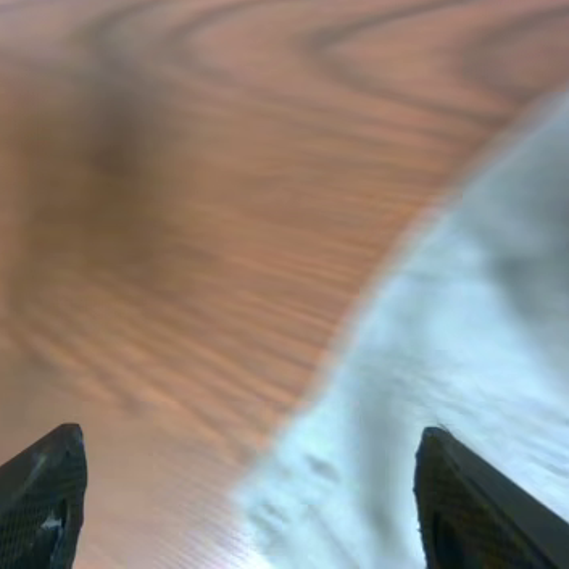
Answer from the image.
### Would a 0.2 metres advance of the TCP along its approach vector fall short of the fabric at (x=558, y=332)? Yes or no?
No.

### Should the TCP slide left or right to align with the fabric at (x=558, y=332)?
right

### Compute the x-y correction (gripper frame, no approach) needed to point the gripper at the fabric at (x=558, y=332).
0.133 metres right / 0.045 metres down.

